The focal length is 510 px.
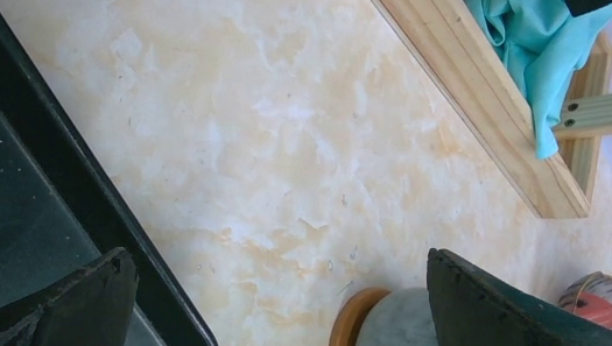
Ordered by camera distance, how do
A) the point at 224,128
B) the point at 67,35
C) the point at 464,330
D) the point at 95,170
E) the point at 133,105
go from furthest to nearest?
the point at 224,128
the point at 133,105
the point at 67,35
the point at 95,170
the point at 464,330

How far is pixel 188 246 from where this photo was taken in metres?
0.263

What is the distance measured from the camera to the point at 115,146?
0.240 m

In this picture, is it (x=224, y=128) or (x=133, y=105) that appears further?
(x=224, y=128)

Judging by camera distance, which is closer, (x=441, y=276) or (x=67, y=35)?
(x=441, y=276)

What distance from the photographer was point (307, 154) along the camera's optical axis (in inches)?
13.04

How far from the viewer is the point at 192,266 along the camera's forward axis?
0.866 ft

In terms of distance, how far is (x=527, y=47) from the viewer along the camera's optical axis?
46.0 centimetres

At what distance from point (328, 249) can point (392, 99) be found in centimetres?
13.7

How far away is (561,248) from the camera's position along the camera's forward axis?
0.619 m

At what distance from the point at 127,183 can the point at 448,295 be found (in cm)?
17.0

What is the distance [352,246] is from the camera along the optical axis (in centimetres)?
35.5

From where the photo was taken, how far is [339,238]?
346 millimetres

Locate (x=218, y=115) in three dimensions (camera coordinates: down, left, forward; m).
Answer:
(-0.032, 0.050, 0.285)

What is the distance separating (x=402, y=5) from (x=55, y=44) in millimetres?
254

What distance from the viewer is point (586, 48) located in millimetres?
542

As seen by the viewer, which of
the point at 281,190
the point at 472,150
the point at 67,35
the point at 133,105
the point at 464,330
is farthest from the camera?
the point at 472,150

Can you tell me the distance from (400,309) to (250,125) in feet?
0.479

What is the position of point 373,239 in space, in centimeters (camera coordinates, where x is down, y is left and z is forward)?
(4.9, -4.9, 37.1)

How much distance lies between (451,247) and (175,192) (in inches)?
10.75

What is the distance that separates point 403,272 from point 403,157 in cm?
9.0

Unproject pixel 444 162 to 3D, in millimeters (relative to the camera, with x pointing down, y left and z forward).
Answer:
(-9, -121, 449)

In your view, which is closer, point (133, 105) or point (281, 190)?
point (133, 105)
